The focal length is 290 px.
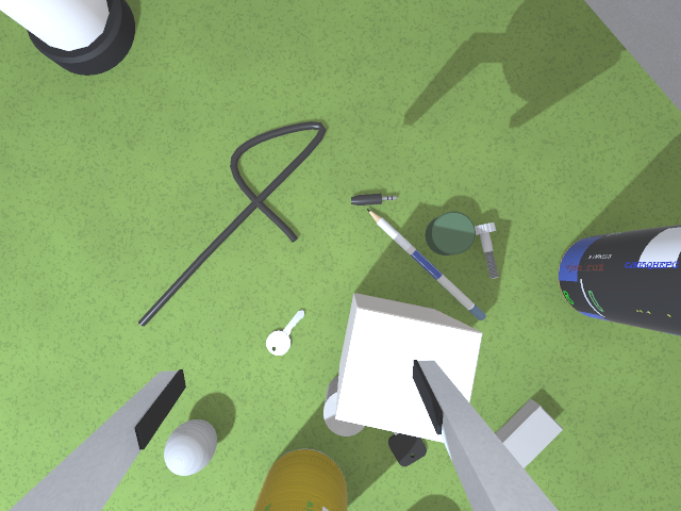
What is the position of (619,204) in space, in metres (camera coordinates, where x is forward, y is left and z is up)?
(0.267, -0.254, 0.046)

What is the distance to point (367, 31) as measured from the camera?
0.914 feet

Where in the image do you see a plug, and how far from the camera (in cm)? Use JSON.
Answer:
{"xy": [370, 199], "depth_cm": 26.3}

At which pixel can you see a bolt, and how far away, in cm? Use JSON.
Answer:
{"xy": [487, 247], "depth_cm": 25.5}

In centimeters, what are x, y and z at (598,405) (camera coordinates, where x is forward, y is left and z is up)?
(26.1, -22.9, -13.3)

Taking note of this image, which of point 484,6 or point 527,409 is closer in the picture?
point 527,409

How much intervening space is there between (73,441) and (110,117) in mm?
304

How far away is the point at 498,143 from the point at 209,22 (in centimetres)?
29.8

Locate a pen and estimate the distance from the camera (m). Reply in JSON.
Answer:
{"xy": [428, 266], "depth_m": 0.261}

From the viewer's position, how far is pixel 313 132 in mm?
276

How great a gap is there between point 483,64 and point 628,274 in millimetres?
215

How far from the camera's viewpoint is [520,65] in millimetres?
274

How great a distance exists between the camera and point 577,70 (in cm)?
27.3

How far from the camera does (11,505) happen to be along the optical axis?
0.269 meters

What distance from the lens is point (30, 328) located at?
275 millimetres

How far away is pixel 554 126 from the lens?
0.889 feet

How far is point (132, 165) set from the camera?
27.9 centimetres

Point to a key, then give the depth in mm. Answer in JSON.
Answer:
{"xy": [283, 336], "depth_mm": 266}

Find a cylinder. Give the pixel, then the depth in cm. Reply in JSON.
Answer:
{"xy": [450, 233], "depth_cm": 24.6}

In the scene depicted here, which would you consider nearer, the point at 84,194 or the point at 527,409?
the point at 527,409

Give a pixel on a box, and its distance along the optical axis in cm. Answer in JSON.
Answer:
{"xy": [389, 359], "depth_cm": 17.1}

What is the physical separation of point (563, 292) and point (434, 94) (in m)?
0.213
